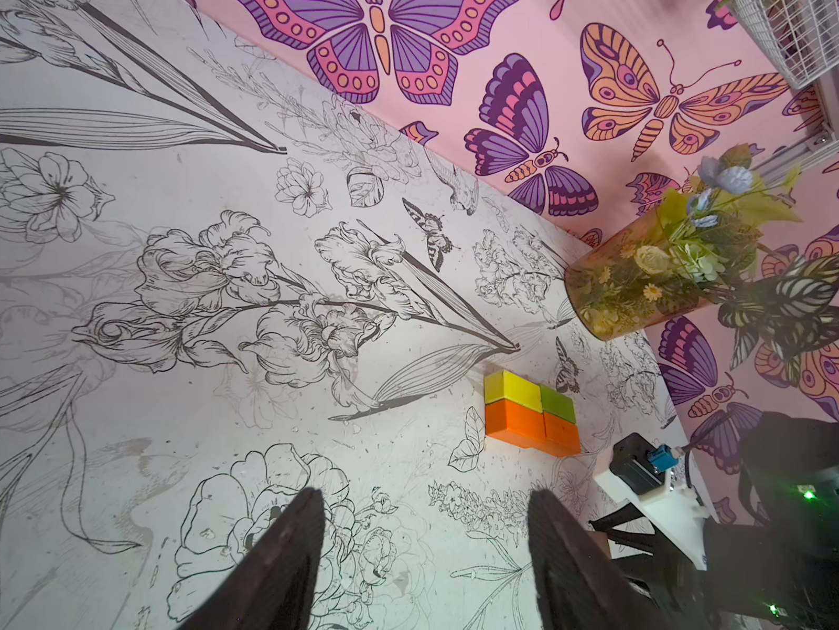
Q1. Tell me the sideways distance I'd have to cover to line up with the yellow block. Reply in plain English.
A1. I'd say 7.7 centimetres to the right.

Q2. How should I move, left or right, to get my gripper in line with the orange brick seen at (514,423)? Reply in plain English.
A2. Right, no doubt.

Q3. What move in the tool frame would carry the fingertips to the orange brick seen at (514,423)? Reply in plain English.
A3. You'd move 8.4 centimetres to the right, 16.5 centimetres down and 20.2 centimetres forward.

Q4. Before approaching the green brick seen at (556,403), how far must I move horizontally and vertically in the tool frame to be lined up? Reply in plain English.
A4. The sideways and vertical offset from the gripper's axis to the green brick seen at (556,403) is 14.7 centimetres to the right and 18.8 centimetres down.

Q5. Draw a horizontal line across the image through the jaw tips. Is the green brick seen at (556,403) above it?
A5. Yes.

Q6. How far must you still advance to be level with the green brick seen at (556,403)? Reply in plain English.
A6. Something like 25.6 centimetres.

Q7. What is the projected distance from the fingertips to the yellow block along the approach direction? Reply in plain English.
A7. 23.0 centimetres ahead.

